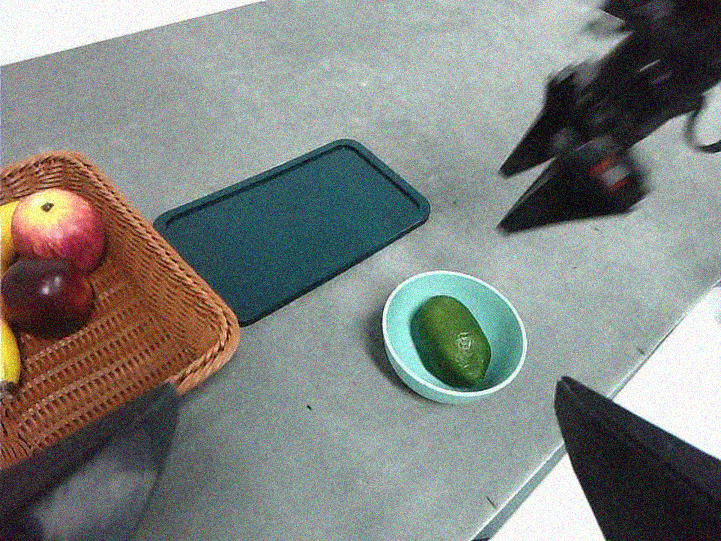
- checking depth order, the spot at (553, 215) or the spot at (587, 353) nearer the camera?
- the spot at (553, 215)
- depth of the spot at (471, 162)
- 0.642 m
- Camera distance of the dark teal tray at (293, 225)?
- 0.539 m
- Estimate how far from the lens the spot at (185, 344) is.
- 0.428 m
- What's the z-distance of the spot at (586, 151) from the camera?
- 0.342 m
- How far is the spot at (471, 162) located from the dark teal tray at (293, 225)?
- 0.248 m
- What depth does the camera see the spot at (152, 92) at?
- 0.661 m
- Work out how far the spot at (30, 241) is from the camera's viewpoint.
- 0.412 m
